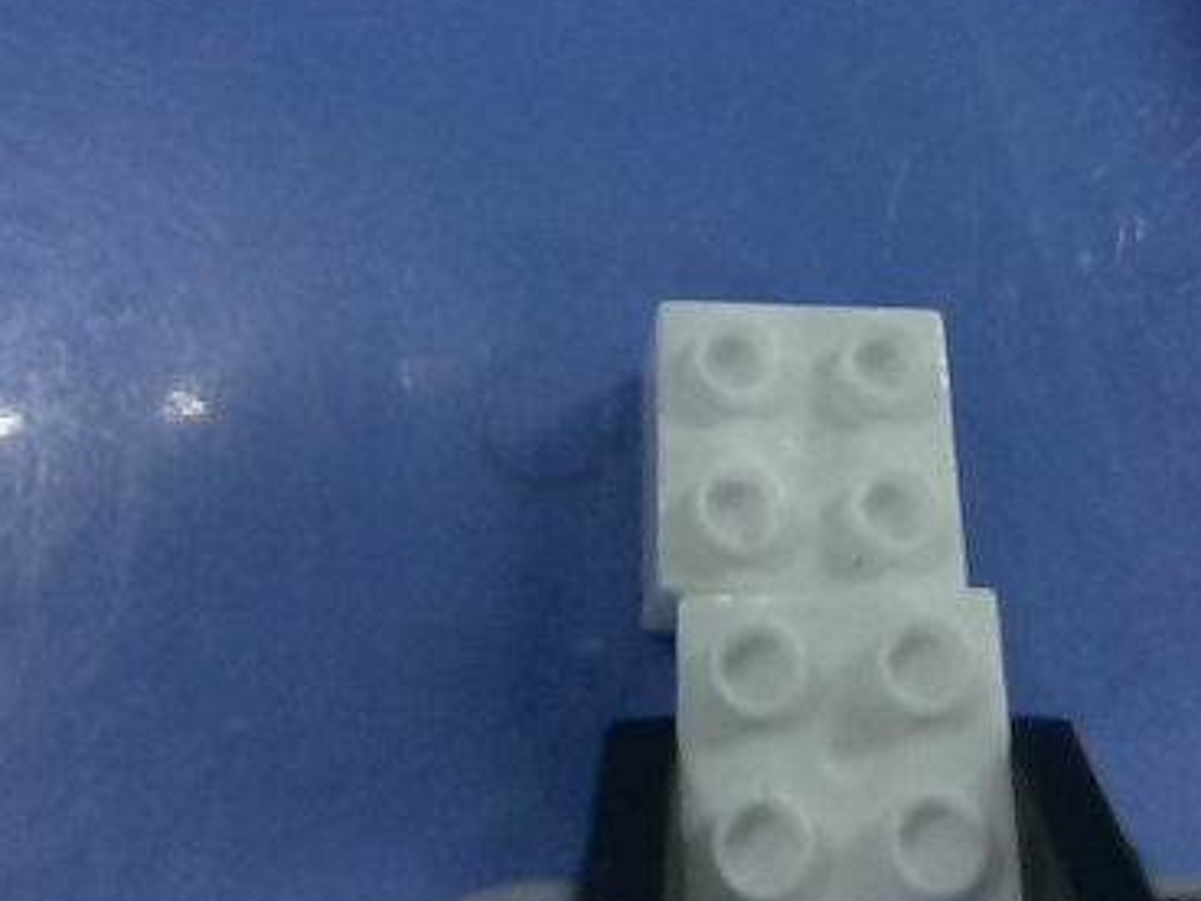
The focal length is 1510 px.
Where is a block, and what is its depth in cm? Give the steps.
Pixel: (840, 716)
Edge pixels: (680, 770), (1006, 764)
Apparent size = √((1006 − 680)² + (770 − 764)²) = 326 px
Physical size ≈ 3.1 cm
Distance from the camera = focal length × physical size / apparent size = 1510 × 3.1 / 326 = 14.4 cm
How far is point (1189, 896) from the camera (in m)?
0.114
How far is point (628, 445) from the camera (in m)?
0.176
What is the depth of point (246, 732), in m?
0.157
